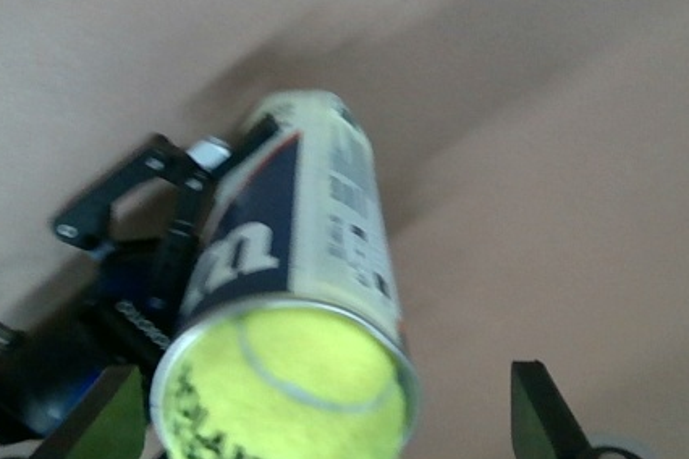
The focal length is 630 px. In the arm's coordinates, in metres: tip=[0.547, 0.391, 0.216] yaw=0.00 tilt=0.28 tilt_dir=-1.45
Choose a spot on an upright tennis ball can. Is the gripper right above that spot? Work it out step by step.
Upright tennis ball can: pixel (308, 215)
Where the gripper would land: (328, 363)
Error right in the image ≈ -0.007 m
Error up in the image ≈ 0.019 m
Image right, in the arm's axes = (cos(yaw), sin(yaw)) = (cos(0.00), sin(0.00)) = (1.000, 0.000)
Image up, in the arm's axes = (-sin(yaw), cos(yaw)) = (0.000, 1.000)
Move = error right × image right + error up × image up = -0.007 × (1.000, 0.000) + 0.019 × (0.000, 1.000) = (-0.007, 0.019) m
Target = tip + move = (0.547, 0.391) + (-0.007, 0.019) = (0.540, 0.410) m
Distance to move = √((-0.007)² + 0.019²) = 0.02025 m
Lined up (within 0.02 m)? 0.02025 ≥ 0.02, so no
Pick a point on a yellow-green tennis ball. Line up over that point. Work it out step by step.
Yellow-green tennis ball: pixel (280, 409)
Where the gripper would land: (328, 363)
Error right in the image ≈ -0.013 m
Error up in the image ≈ -0.011 m
Image right, in the arm's axes = (cos(yaw), sin(yaw)) = (cos(0.00), sin(0.00)) = (1.000, 0.000)
Image up, in the arm's axes = (-sin(yaw), cos(yaw)) = (0.000, 1.000)
Move = error right × image right + error up × image up = -0.013 × (1.000, 0.000) + (-0.011) × (0.000, 1.000) = (-0.013, -0.011) m
Target = tip + move = (0.547, 0.391) + (-0.013, -0.011) = (0.534, 0.380) m
Distance to move = √((-0.013)² + (-0.011)²) = 0.017 m
Lined up before the move (within 0.02 m)? 0.017 < 0.02, so yes
